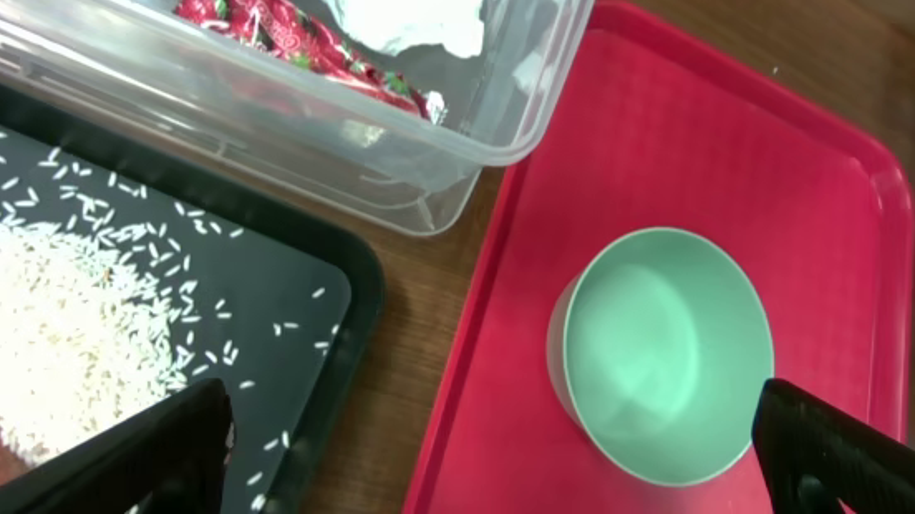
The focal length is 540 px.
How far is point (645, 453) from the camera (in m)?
0.274
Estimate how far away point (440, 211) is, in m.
0.278
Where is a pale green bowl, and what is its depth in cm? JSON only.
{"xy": [660, 345], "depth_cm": 30.5}
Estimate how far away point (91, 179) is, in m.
0.231
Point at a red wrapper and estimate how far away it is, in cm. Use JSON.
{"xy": [229, 2], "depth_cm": 24.9}
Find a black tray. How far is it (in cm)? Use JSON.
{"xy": [292, 256], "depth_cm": 25.3}
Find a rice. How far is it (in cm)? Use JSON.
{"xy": [68, 334], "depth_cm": 21.6}
